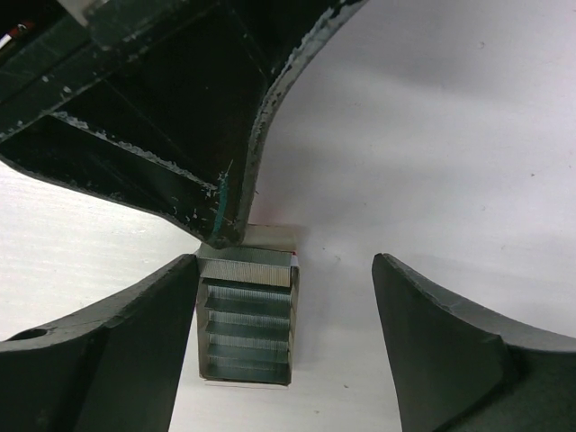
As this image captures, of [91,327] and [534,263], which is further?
[534,263]

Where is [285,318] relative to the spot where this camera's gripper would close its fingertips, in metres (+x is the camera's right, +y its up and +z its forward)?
(0.000, -0.024, 0.008)

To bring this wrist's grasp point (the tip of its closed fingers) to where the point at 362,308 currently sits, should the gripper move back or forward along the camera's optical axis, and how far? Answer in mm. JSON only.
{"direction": "forward", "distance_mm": 30}

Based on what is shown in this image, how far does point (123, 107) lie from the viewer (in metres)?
0.09

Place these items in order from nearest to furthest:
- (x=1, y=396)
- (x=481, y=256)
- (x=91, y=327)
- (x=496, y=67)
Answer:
1. (x=1, y=396)
2. (x=91, y=327)
3. (x=496, y=67)
4. (x=481, y=256)

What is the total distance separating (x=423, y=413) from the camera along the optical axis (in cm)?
9.4

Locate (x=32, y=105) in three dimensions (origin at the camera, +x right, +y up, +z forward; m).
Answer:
(-0.045, 0.019, 0.068)

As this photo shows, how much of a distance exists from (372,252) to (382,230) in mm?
11

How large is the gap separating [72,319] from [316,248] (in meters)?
0.10

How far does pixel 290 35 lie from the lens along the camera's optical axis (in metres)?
0.06

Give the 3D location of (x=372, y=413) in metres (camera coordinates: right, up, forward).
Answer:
(0.044, -0.102, 0.200)

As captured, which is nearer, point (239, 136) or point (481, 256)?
point (239, 136)

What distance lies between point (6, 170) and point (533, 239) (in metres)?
0.22

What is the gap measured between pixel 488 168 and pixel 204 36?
137 millimetres

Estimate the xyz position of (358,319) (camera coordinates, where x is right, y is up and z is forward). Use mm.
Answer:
(33, -49, 181)

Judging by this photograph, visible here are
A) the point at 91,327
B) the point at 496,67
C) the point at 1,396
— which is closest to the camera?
the point at 1,396

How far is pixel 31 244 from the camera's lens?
159 mm

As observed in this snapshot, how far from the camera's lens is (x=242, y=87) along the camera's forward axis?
0.255 ft

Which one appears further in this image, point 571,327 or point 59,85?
point 571,327

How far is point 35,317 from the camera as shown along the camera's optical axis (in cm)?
16.9

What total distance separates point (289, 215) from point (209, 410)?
0.355ft

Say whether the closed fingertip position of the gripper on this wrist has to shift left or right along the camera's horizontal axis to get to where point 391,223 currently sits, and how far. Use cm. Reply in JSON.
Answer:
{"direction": "right", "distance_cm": 4.6}

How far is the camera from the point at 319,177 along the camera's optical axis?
159mm

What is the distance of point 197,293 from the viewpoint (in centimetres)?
14.5

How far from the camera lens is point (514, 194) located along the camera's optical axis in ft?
0.55

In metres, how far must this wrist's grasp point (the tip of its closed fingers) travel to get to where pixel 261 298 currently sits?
0.02
